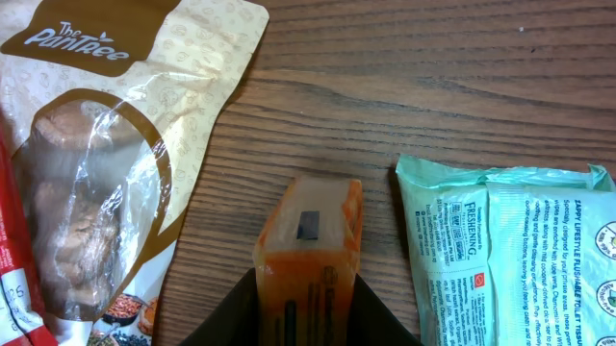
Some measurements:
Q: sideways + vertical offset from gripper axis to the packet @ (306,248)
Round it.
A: 0 cm to the right, 2 cm up
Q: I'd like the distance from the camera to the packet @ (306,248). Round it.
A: 8 cm
